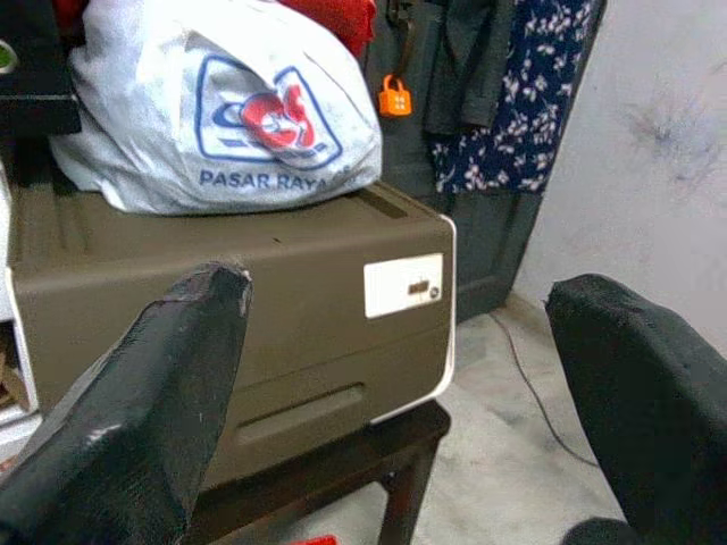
Prompt: What depth would a depth sensor at the camera report for the white plastic bag seen at (x=217, y=107)?
(1) 78.4 cm
(2) 146.7 cm
(3) 22.4 cm
(4) 41.9 cm
Response: (4) 41.9 cm

Prompt: Of the two, the olive box seen at (x=301, y=307) and point (x=383, y=91), which is closest to the camera?
(1) point (x=383, y=91)
(2) the olive box seen at (x=301, y=307)
Response: (2) the olive box seen at (x=301, y=307)

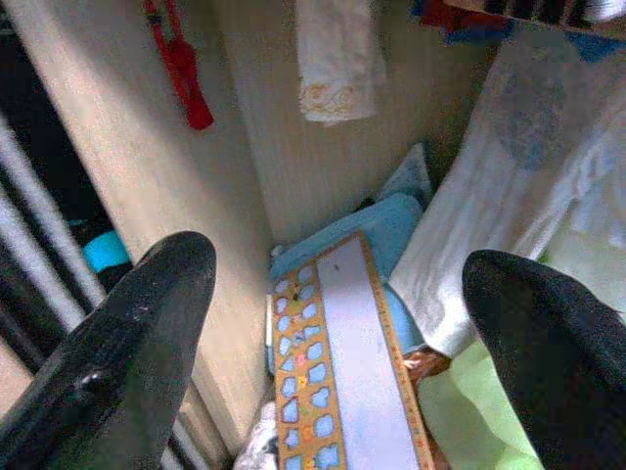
Prompt: What depth would a depth sensor at the camera report for point (x=584, y=340)?
(1) 29.8 cm
(2) 6.2 cm
(3) 13.6 cm
Response: (2) 6.2 cm

Prompt: Of the two, point (x=127, y=56) and the board seen at (x=347, y=372), which is closest to the camera?
(1) point (x=127, y=56)
(2) the board seen at (x=347, y=372)
Response: (1) point (x=127, y=56)

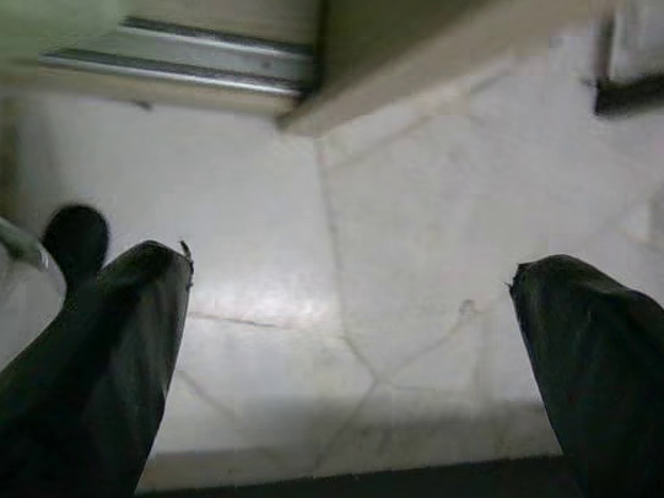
Prompt: What depth would a depth sensor at the camera report for the marble floor seen at (x=413, y=264)?
(1) 36.7 cm
(2) 19.4 cm
(3) 69.5 cm
Response: (3) 69.5 cm

Prompt: Of the two, point (x=115, y=123) and point (x=443, y=70), which is closest to the camera?
(1) point (x=443, y=70)
(2) point (x=115, y=123)
Response: (1) point (x=443, y=70)

